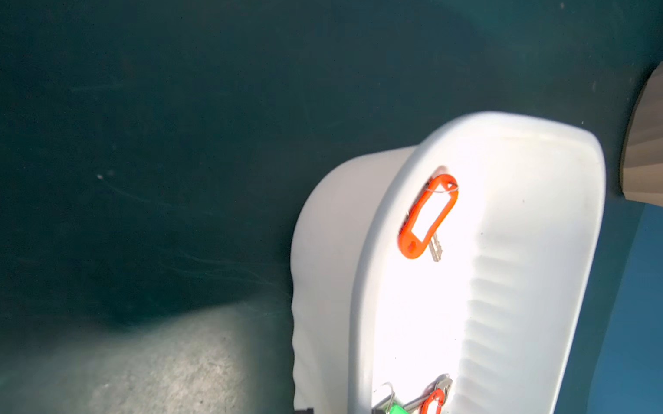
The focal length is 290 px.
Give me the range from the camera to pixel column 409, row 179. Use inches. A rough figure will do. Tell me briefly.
Relative to the camera, pixel column 409, row 179 sits at a depth of 3 inches.
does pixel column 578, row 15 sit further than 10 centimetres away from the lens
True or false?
True
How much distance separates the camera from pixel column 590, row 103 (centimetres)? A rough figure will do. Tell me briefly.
In this image, the depth of pixel column 590, row 103 is roughly 27 centimetres.
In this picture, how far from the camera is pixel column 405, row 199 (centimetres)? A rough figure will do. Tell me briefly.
Pixel column 405, row 199 has a depth from the camera of 8 centimetres.
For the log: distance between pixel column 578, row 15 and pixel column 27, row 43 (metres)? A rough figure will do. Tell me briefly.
Taking depth into account, pixel column 578, row 15 and pixel column 27, row 43 are 0.31 metres apart.
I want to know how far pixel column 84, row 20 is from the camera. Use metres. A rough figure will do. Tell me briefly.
The z-distance from the camera to pixel column 84, row 20 is 0.09 metres.
